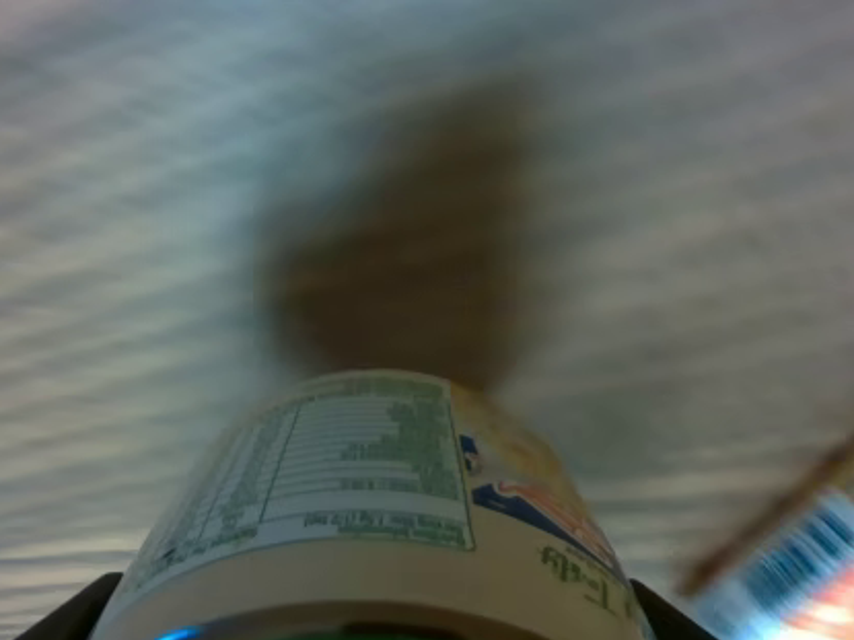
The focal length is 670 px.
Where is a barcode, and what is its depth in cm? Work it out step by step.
Position in the image: (830, 538)
Edge pixels: (788, 535), (828, 579)
Span in the image = √((828 − 788)² + (579 − 535)²) = 59 px
Physical span ≈ 1.3 cm
Distance from the camera = focal length × physical span ÷ span in the image = 670 × 1.3 ÷ 59 = 14.8 cm
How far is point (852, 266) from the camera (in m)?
0.134
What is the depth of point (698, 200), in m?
0.131
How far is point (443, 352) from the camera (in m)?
0.145
